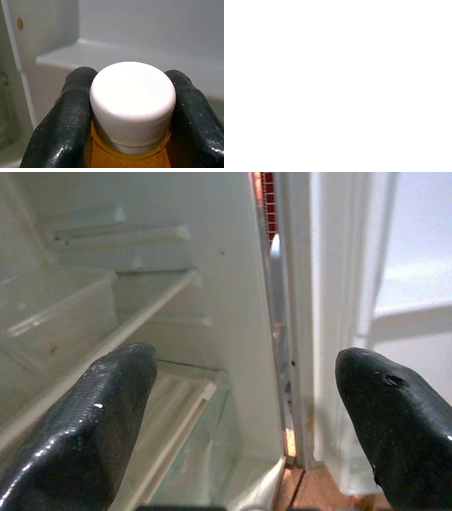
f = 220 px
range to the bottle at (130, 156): 3.0 inches
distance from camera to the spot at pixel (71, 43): 12.6 inches
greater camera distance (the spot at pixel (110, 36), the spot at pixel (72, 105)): the spot at pixel (110, 36)
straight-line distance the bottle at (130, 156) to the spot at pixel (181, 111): 0.9 inches
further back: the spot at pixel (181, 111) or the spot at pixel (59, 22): the spot at pixel (59, 22)
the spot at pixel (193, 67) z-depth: 10.7 inches
